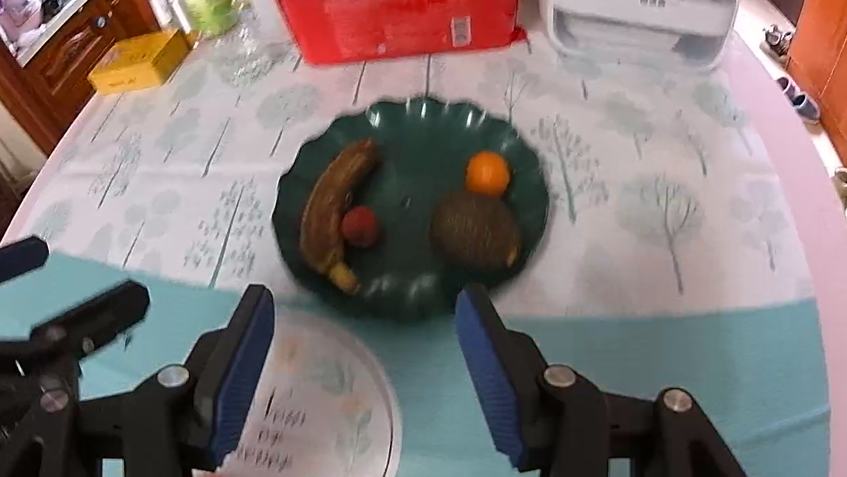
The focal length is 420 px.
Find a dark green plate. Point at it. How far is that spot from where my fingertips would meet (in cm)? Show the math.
Where the fingertips would meet: pixel (368, 299), depth: about 12.9 cm
Dark green plate: pixel (530, 157), depth: about 35.3 cm
Ahead = object depth - fingertip depth = 35.3 - 12.9 = 22.4 cm
Right of the fingertips: about 14.5 cm
Down from the fingertips: about -5.9 cm
Straight-line distance = sqrt(ahead^2 + right^2 + down^2) = sqrt(22.4^2 + 14.5^2 + (-5.9)^2) = 27.3 cm
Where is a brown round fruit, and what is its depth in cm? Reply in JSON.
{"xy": [476, 229], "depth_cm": 29.0}
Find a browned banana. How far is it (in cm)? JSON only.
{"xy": [335, 197], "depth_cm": 35.9}
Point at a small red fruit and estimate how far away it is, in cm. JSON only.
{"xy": [360, 225], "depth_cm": 33.9}
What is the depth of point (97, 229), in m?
0.449
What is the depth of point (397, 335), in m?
0.308
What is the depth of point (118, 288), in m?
0.134
